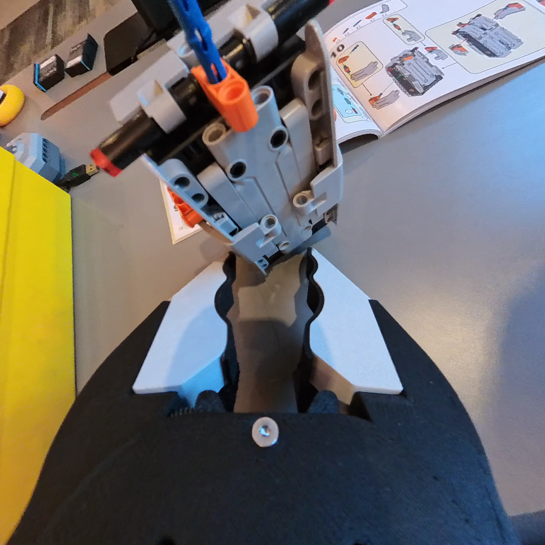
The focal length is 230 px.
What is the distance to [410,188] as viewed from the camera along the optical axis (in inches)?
5.89

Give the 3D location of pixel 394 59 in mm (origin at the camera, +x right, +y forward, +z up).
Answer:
(92, 171, 160)

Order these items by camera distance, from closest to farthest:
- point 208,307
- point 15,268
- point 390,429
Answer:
point 390,429, point 208,307, point 15,268

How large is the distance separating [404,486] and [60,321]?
0.796 feet

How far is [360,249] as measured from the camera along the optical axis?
5.81 inches

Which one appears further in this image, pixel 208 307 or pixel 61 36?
pixel 61 36

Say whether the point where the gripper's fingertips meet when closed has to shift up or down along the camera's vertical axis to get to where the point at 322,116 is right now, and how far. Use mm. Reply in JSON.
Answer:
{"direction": "up", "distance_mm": 37}

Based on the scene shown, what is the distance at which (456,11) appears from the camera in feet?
0.57

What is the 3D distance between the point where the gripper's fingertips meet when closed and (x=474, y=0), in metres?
0.25

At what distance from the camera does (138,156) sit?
0.06 m

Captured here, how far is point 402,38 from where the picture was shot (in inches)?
6.94

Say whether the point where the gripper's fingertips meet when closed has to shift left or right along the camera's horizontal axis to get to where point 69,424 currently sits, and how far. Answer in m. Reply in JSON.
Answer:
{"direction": "left", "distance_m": 0.049}

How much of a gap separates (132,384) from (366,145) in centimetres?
19.4

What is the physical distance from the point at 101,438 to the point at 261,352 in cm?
10.0

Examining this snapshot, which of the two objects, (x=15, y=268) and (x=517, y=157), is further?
(x=15, y=268)

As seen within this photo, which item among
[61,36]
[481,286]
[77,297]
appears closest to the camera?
[481,286]

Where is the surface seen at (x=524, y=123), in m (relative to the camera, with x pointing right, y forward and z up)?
(0.155, 0.141, 0.091)

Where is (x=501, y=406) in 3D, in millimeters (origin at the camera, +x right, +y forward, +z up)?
(108, 108, -63)

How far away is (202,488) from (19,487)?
17.3cm

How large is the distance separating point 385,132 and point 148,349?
0.20 metres

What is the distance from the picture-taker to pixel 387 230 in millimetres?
146

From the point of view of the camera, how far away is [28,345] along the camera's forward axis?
158mm

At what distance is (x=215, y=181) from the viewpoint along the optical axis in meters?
0.07

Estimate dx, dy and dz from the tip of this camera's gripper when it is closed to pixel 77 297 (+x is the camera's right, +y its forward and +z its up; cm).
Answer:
(-17.5, 5.3, -3.7)

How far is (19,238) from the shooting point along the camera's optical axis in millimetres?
180

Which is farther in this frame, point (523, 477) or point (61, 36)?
point (61, 36)

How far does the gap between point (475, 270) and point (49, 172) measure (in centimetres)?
39.1
